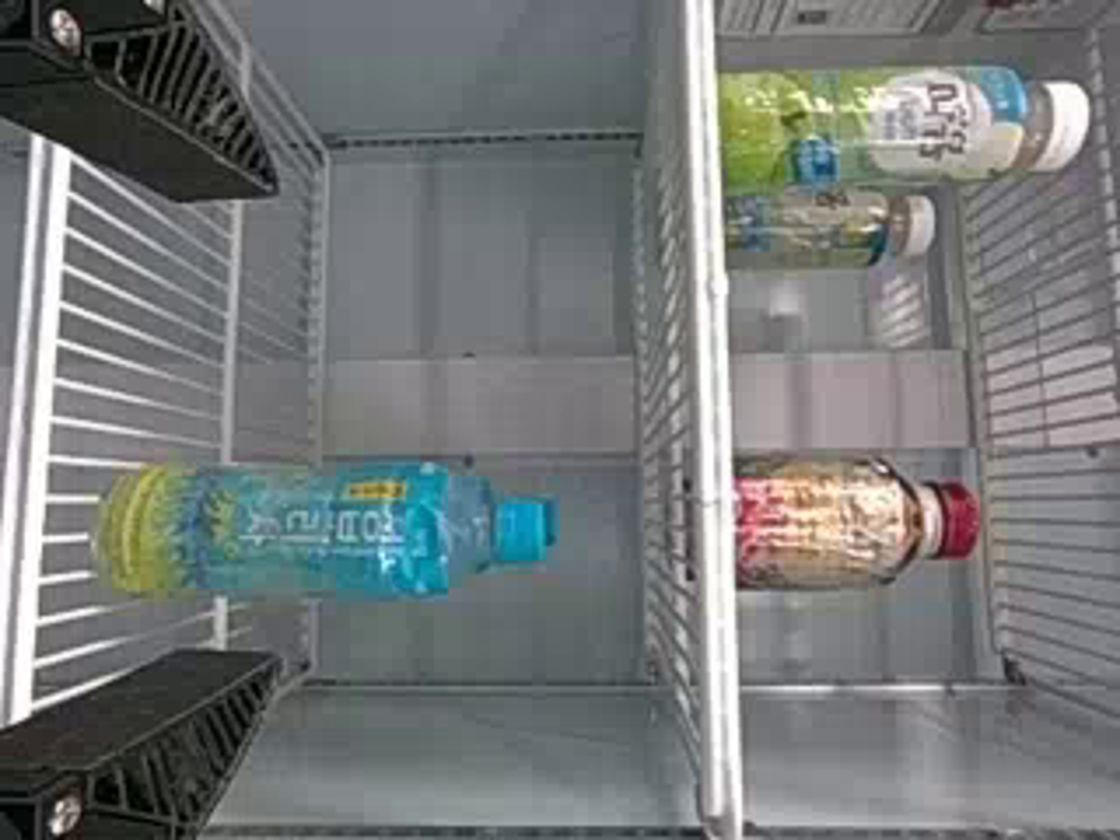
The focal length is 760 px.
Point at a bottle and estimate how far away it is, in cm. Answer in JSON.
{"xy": [841, 523], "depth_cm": 34.8}
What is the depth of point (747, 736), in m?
0.471
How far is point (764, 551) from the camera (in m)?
0.356
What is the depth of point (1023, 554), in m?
0.615
